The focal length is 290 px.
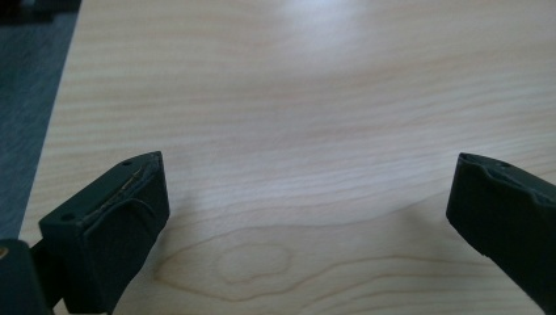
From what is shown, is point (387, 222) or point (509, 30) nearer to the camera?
point (387, 222)

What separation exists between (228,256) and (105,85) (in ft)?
0.301

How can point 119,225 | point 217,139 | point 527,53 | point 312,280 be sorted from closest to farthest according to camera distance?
point 119,225 → point 312,280 → point 217,139 → point 527,53

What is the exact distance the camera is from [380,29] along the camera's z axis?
5.46 inches

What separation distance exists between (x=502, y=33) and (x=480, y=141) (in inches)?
2.61

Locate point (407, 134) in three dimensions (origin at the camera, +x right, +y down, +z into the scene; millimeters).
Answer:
(52, -9, 114)

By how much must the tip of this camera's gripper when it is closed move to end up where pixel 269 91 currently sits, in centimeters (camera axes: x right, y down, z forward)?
(-1.3, -3.6, 0.9)

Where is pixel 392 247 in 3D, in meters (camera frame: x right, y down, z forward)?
(0.039, 0.030, 0.096)

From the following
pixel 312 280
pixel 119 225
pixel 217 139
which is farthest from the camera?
pixel 217 139

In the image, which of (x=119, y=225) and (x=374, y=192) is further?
(x=374, y=192)

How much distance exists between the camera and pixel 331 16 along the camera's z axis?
0.142m

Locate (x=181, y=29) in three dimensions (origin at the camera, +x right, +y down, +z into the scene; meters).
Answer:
(-0.047, -0.062, 0.138)

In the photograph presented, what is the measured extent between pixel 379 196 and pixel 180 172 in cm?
7.4

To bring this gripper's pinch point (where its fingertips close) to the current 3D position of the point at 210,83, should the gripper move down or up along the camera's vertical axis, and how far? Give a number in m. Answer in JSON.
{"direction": "up", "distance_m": 0.040}

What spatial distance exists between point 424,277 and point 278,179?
58 mm

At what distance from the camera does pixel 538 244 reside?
0.059 m

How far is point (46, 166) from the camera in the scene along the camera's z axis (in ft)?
0.354

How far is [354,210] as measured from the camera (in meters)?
0.101

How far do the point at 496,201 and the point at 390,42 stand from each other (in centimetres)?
9.4

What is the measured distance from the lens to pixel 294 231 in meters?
0.098

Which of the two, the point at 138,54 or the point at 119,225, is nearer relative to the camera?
the point at 119,225

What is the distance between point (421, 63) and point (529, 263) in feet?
0.315

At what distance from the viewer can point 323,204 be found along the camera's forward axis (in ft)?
0.335

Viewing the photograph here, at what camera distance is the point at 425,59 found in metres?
0.131

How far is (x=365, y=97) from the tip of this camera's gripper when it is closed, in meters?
0.044

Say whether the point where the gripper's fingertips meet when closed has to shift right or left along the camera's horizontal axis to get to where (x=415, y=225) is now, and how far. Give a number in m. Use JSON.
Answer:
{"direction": "right", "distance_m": 0.038}

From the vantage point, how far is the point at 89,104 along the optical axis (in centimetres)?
11.9
